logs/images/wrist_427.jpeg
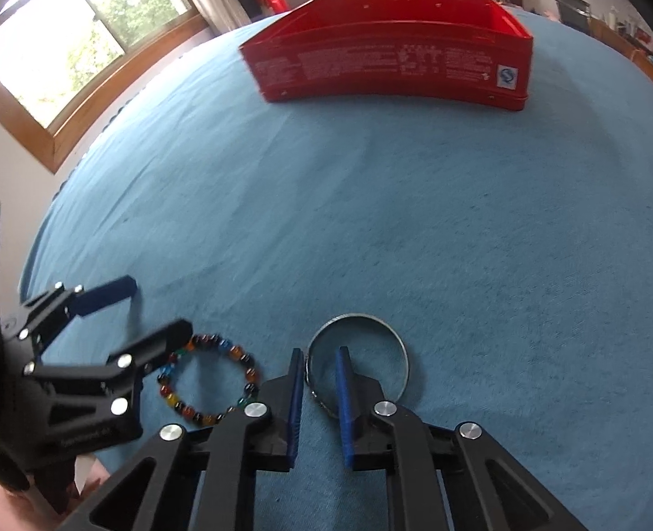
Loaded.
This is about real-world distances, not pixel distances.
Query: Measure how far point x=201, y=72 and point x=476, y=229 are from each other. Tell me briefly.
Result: Straight line: 55.4 centimetres.
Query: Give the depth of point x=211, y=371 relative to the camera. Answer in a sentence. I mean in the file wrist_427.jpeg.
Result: The depth is 13.6 centimetres.
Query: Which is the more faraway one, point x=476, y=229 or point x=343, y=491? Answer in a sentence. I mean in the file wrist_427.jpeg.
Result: The more distant is point x=476, y=229.
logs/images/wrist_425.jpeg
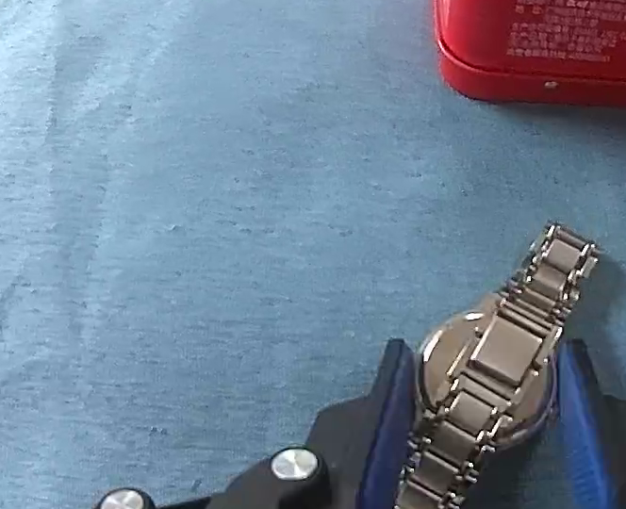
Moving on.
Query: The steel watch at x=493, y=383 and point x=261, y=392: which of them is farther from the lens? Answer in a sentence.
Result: It would be point x=261, y=392.
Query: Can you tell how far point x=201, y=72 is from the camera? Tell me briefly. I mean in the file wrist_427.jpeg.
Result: Depth: 40.6 centimetres.
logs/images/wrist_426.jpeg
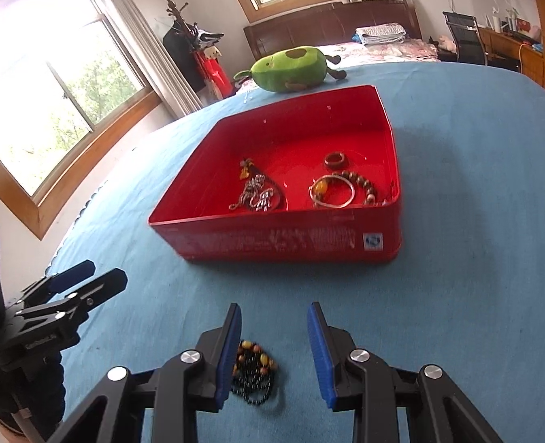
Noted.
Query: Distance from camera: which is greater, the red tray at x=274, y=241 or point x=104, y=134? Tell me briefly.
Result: Farther: point x=104, y=134
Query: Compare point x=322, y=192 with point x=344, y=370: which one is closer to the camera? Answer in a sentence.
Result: Pretty sure it's point x=344, y=370.
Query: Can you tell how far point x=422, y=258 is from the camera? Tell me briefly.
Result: Maybe 17.9 centimetres.
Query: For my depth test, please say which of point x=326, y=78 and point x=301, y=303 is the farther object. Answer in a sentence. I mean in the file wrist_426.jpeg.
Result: I think point x=326, y=78.
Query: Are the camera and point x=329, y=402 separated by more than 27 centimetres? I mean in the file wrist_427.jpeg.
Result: No.
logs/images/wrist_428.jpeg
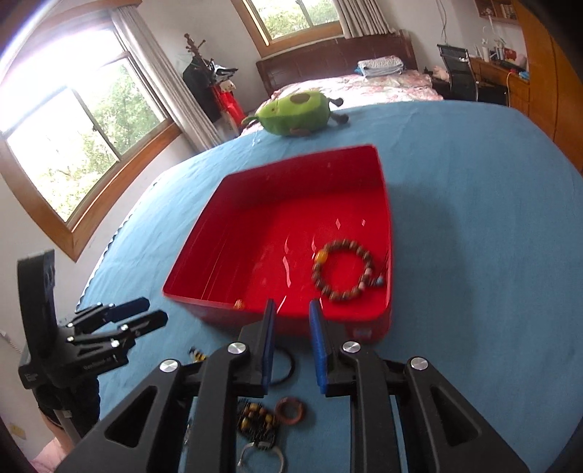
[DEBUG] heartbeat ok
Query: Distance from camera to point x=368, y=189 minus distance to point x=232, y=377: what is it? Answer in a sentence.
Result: It's 24.4 centimetres farther away.
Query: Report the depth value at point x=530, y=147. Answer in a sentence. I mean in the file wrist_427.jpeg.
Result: That's 14.2 centimetres.
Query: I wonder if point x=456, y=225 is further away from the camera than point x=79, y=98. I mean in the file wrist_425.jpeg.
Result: No.
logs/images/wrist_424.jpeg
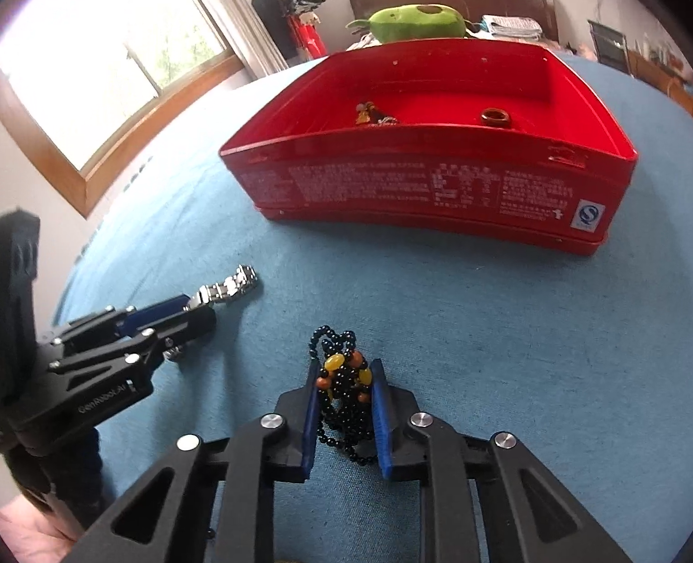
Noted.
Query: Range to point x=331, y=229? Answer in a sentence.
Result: Its depth is about 18.3 centimetres.
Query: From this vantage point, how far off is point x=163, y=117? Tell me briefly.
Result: Somewhere near 112.1 centimetres.
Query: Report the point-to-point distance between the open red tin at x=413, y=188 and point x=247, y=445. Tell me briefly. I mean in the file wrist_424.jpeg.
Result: ~13.3 centimetres
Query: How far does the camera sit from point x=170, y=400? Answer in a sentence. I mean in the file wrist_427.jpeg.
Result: Its depth is about 13.1 centimetres.
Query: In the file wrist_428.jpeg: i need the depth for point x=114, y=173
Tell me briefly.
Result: 122.3 centimetres from the camera.
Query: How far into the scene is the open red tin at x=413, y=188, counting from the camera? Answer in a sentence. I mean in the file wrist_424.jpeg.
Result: That's 13.5 centimetres.
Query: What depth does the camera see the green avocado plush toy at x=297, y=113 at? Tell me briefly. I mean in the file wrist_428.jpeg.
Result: Around 44.9 centimetres.
